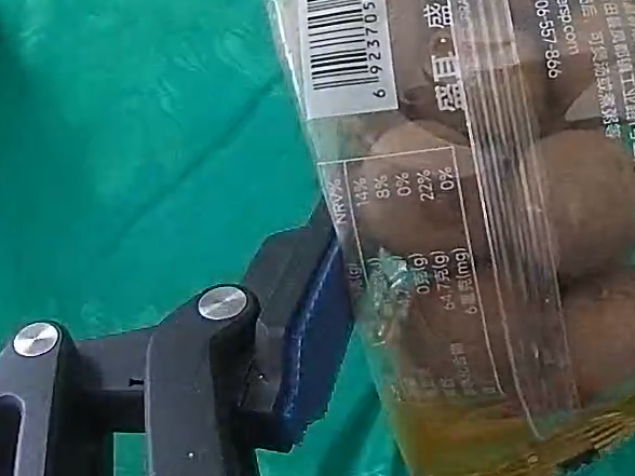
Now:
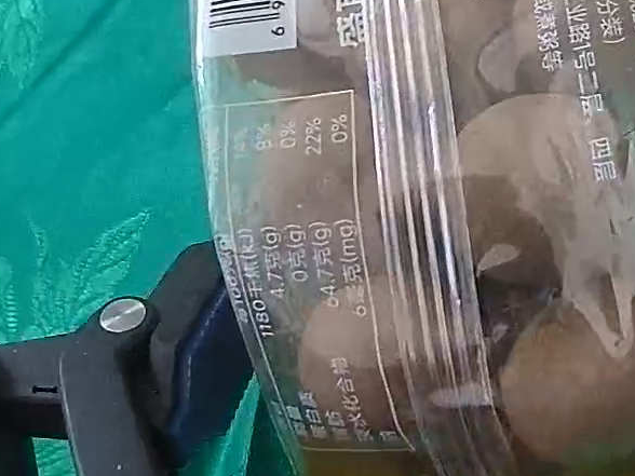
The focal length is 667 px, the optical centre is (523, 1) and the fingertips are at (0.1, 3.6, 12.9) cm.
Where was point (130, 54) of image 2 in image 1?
[274, 156]
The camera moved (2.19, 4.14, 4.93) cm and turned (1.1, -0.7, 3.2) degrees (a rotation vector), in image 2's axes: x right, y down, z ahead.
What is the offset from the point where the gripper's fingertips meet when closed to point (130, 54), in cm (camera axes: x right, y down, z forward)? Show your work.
In image 1: (274, 156)
Lens distortion: too large to triangulate
Estimated depth ~ 13.5 cm
Right of the camera ~ -9.1 cm
Down from the camera ~ 1.2 cm
Offset = (right, down, depth) - fingertips = (-9.1, 1.2, 13.5) - (0.1, 3.6, 12.9) = (-9.2, -2.4, 0.6) cm
Between the fingers? no
